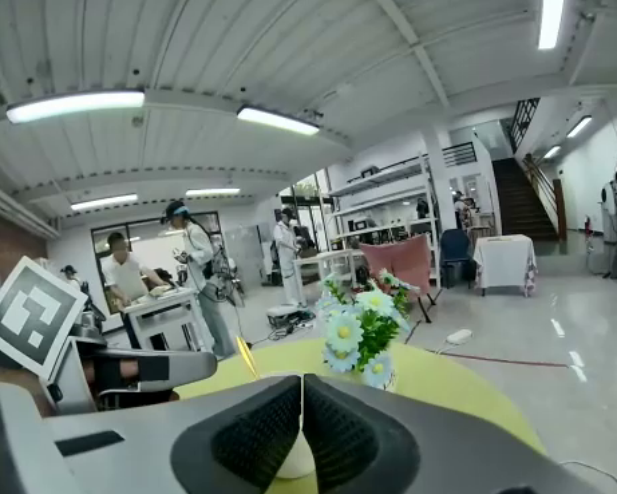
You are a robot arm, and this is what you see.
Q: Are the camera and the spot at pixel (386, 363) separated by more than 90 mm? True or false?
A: True
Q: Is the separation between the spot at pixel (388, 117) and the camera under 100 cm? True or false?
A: False
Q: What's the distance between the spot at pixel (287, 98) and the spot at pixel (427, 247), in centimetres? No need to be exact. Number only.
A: 259
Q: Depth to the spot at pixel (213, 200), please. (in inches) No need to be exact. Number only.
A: 201
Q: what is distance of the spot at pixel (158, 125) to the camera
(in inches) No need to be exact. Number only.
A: 87
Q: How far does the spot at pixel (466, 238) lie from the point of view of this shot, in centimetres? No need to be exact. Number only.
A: 268
